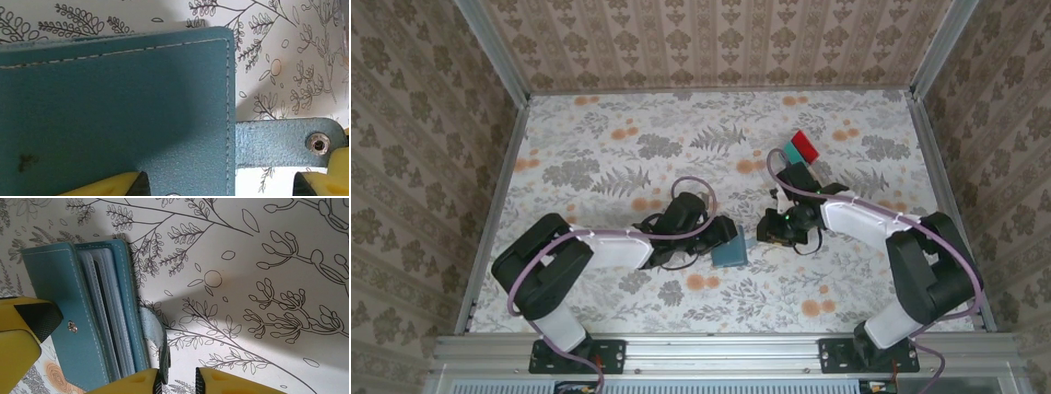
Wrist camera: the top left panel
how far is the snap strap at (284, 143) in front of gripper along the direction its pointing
Roughly 1.8 in.
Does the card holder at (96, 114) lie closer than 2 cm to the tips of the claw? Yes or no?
No
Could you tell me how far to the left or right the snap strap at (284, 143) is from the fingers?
Roughly 1.1 in right.
